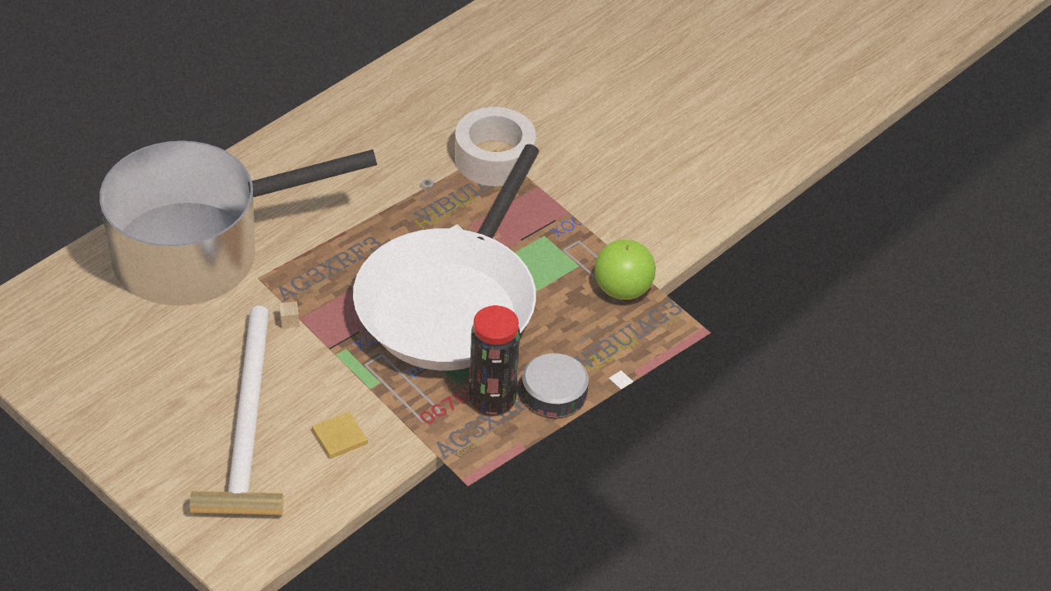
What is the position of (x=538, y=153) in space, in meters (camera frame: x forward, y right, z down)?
(2.834, 0.018, -0.198)

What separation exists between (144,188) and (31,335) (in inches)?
10.45

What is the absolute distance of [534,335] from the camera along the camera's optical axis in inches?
105.79

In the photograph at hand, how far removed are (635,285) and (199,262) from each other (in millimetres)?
572

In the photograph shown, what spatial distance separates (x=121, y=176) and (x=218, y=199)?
14.6 cm

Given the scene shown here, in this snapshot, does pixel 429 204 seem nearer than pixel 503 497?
Yes

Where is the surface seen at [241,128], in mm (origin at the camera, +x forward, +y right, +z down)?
(4033, -562, -331)

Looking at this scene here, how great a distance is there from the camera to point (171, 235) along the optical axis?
278.0 cm

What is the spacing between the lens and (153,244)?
261.3 cm

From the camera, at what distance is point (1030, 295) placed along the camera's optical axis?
3811mm

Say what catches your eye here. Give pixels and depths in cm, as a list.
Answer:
- pan (444, 285): 273.7 cm

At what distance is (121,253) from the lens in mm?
2661

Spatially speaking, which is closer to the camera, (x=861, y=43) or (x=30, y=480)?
(x=861, y=43)

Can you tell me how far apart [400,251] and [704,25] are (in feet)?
2.29

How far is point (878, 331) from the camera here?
3.73 m

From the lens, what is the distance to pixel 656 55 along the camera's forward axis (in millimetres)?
3091

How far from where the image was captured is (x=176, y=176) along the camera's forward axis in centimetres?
278.9

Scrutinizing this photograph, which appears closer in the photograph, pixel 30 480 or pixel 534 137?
pixel 534 137
